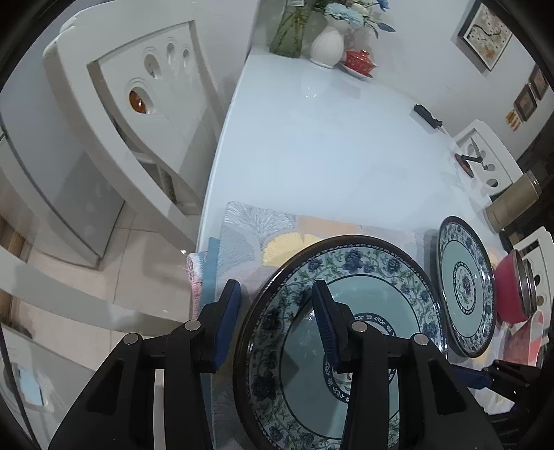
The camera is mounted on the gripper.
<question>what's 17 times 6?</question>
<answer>It's 102</answer>
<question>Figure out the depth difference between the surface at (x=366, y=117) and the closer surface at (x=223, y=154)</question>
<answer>approx. 13 centimeters</answer>
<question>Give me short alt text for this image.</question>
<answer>A black gripper reaches over patterned round plates on a table with chairs around it.</answer>
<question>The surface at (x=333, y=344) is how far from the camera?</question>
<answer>approx. 7 centimeters</answer>
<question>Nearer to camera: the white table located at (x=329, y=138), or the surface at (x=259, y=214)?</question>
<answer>the surface at (x=259, y=214)</answer>
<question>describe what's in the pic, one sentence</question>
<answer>A dining table seen from above has dark-rimmed plates with a floral border, vases at the far end and white chairs at its sides, with black gripper fingers in the foreground.</answer>
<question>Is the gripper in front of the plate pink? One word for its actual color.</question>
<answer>Black</answer>
